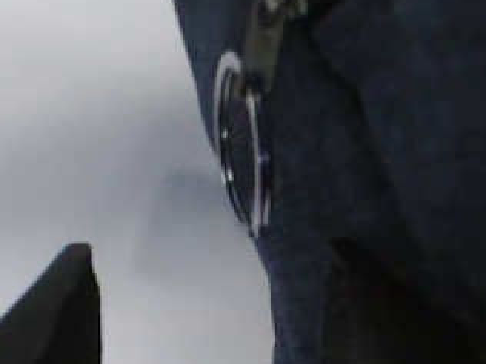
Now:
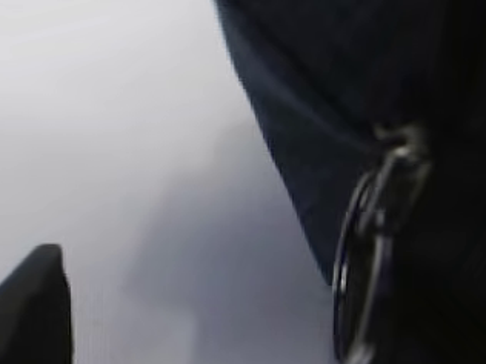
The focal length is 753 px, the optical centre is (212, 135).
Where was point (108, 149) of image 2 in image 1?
[74, 54]
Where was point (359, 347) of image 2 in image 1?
on the gripper
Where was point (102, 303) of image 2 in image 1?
[66, 163]
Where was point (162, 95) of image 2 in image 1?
[120, 17]
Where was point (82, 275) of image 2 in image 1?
[50, 143]
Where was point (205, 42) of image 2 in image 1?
out of view
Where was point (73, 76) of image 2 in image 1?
out of view
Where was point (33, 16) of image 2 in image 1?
out of view
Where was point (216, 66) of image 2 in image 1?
out of view
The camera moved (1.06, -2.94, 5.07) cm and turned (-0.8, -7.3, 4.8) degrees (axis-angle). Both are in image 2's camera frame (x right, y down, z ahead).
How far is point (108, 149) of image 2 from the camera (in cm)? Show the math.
Same point in image 1: (74, 54)
Lens distortion: small
Corrected for the turn = (74, 54) rotated by (0.8, 7.3, -4.8) degrees = (165, 52)
Disparity in y = 52 − 149 = -97 px
Pixels from centre = 52 − 135 = -83 px
Depth = (focal length × move down − pixels from centre × move ahead) ÷ disparity = (753 × (-2.94) − (-83) × 5.07) ÷ (-97) = (-2213.82 − (-420.81)) ÷ (-97) = -1793.01 ÷ (-97) = 18.5 cm
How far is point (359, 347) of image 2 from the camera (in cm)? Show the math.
Same point in image 1: it moves with the camera, so can't triangulate
Estimated depth ≈ 10.9 cm
